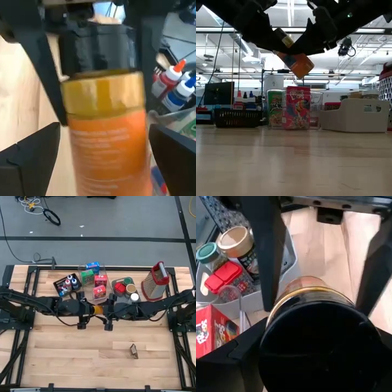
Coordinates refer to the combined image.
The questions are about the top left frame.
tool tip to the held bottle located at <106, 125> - 0.02m.
